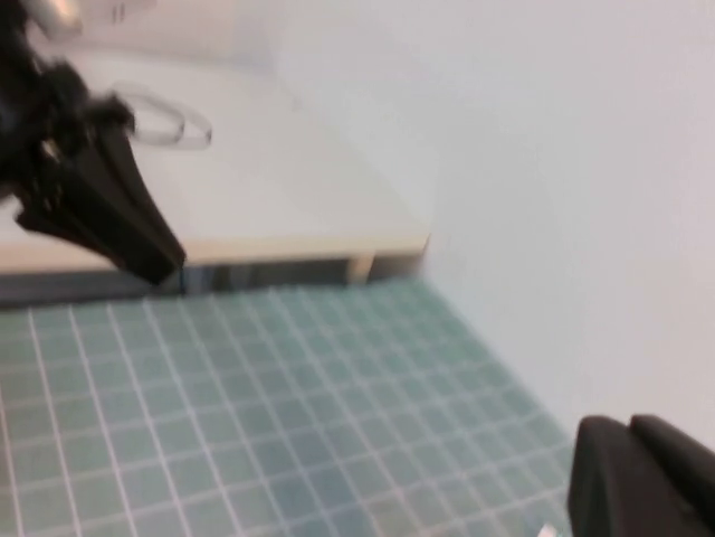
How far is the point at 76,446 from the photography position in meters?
0.571

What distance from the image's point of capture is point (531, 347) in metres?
0.790

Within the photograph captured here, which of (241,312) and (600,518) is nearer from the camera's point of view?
(600,518)

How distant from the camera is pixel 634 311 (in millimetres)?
674

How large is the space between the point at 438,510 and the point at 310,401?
0.164 m

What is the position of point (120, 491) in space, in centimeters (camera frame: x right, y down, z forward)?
(-18.4, 17.2, 54.6)

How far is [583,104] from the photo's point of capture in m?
0.690

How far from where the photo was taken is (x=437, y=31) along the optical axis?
34.06 inches

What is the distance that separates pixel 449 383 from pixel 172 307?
323 millimetres

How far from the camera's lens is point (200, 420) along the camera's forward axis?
0.628m

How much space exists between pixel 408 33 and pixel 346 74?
6.32 inches

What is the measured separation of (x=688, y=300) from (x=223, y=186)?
21.61 inches

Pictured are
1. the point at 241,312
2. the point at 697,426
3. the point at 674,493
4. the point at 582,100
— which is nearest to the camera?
the point at 674,493

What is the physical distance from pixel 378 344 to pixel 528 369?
18.0 cm

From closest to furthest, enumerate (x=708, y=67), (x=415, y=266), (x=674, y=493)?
(x=674, y=493), (x=708, y=67), (x=415, y=266)

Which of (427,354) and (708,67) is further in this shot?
(427,354)

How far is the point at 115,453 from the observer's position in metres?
0.575

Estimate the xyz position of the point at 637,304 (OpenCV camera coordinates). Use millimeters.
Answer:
(284, 26, 670)

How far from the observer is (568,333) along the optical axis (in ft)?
2.441

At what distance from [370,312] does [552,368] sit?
226 mm

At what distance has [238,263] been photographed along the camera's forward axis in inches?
31.20

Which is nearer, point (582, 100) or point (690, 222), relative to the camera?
point (690, 222)

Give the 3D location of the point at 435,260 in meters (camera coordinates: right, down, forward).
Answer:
(0.118, -0.025, 0.919)
